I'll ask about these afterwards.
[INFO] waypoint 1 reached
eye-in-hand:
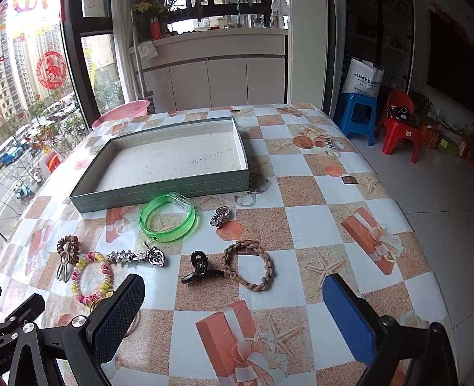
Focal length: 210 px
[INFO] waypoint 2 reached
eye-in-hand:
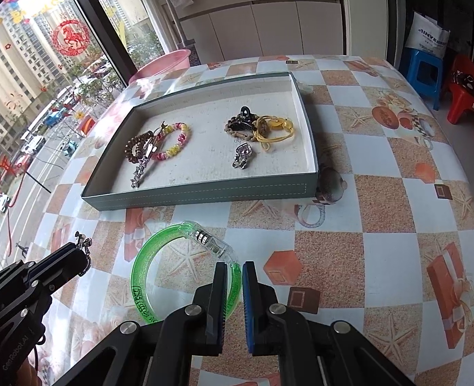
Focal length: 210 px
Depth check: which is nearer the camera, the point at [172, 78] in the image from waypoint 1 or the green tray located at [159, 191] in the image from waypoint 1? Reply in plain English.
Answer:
Going with the green tray located at [159, 191] in the image from waypoint 1.
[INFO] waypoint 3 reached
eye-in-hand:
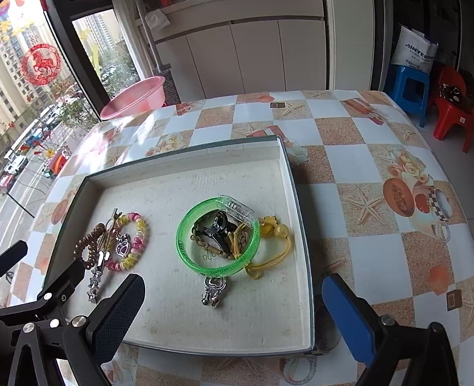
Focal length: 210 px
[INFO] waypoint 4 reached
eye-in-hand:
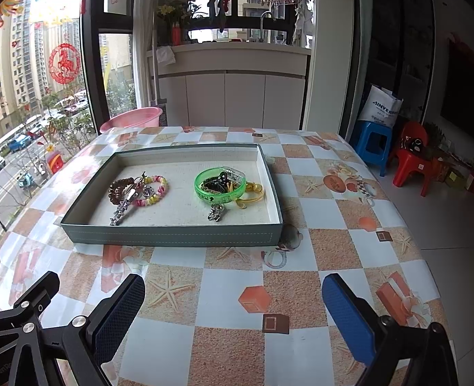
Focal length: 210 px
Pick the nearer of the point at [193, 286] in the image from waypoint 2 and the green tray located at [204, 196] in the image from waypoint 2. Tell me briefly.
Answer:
Closer: the point at [193, 286] in the image from waypoint 2
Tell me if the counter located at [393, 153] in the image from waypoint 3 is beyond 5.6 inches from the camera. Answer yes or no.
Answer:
yes
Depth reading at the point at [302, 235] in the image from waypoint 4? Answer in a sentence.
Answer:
The depth is 10.0 inches.
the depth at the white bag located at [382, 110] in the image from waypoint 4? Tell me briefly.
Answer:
Close to 47.8 inches.
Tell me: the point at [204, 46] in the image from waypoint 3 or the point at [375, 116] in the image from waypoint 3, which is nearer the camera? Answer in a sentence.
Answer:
That's the point at [375, 116] in the image from waypoint 3.
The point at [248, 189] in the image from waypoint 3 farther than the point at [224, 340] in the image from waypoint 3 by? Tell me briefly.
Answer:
3.6 inches.
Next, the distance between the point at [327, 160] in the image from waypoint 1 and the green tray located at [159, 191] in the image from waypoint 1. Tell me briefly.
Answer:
11.2 inches or so.
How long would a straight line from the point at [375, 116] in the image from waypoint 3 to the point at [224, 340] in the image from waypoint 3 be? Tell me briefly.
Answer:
roughly 14.8 inches
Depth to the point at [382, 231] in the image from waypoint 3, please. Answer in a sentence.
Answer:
The camera is 6.7 inches from the point at [382, 231] in the image from waypoint 3.
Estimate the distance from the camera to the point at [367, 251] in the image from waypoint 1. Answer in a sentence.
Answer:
It's 8.2 inches away.
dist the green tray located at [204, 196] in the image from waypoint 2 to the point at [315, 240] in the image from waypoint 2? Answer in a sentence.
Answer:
My estimate is 4.4 inches.
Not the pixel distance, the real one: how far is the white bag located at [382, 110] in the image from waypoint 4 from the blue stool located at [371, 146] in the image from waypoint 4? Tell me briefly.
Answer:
13.8 inches
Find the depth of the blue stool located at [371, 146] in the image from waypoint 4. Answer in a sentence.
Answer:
It's roughly 58.0 inches from the lens.
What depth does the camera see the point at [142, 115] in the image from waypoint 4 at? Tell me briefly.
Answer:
Somewhere near 47.7 inches.
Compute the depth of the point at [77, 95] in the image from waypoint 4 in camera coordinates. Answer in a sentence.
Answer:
It's about 34.0 inches away.
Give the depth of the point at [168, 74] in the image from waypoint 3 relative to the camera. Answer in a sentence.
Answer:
I'd say 46.0 inches.
